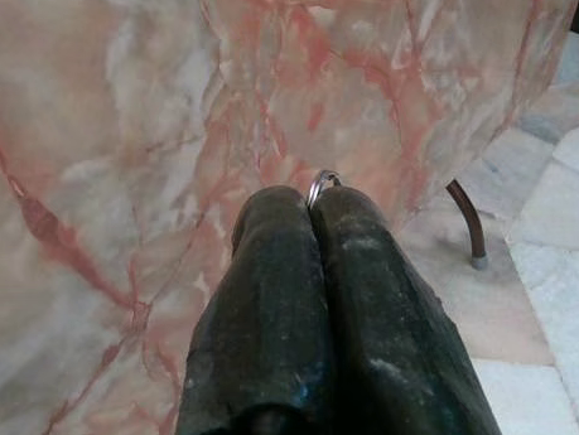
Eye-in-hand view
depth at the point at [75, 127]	0.274 metres
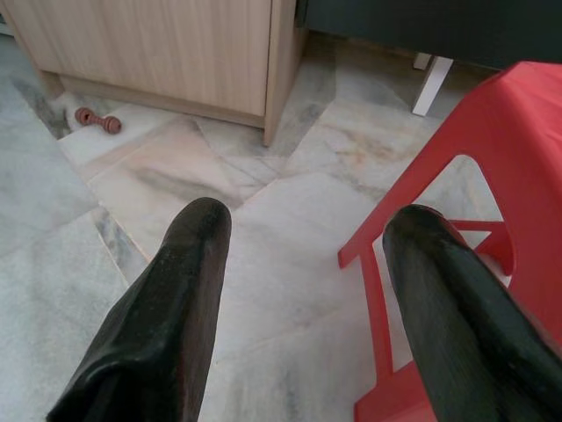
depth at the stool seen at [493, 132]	0.326 metres
